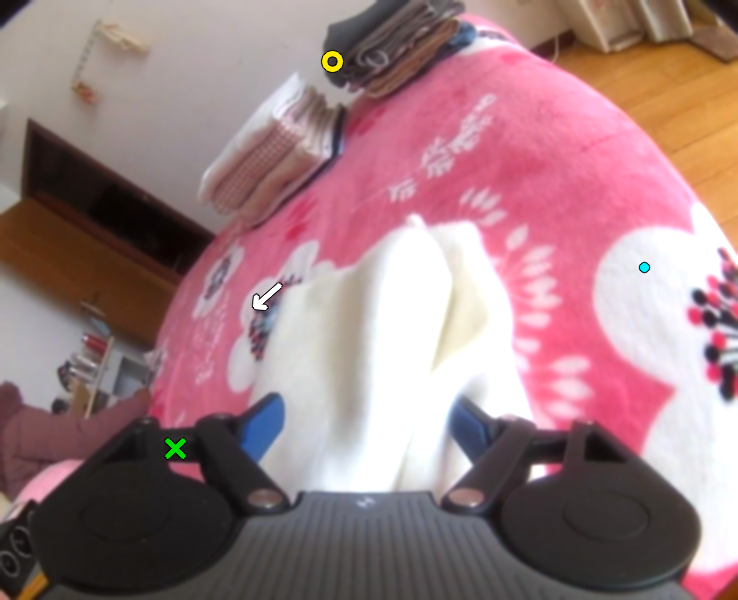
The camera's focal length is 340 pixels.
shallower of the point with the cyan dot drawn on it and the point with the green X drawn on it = The point with the green X drawn on it.
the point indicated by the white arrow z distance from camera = 21 inches.
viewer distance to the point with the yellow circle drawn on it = 19 inches.
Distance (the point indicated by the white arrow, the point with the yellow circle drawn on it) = 18 inches.
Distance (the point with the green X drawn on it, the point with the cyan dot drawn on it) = 9 inches.
